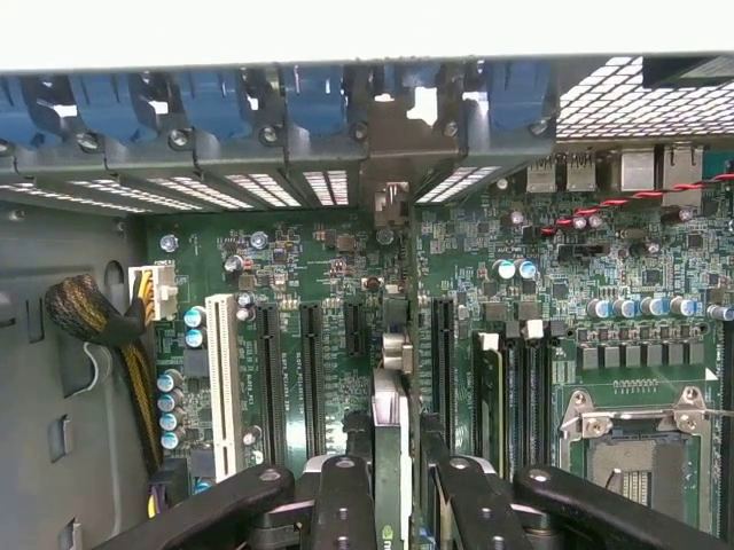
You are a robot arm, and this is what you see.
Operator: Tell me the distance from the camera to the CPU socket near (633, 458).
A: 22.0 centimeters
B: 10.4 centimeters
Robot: A
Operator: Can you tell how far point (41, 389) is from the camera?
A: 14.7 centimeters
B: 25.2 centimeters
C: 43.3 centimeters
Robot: A
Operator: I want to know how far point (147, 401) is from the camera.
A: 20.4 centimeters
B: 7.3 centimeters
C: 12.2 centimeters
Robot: A
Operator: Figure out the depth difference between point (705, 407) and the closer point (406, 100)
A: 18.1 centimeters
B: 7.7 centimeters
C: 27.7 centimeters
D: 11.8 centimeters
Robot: D
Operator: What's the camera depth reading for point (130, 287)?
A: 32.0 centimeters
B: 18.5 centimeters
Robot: B
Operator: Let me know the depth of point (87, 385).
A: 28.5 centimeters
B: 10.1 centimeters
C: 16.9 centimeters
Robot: C
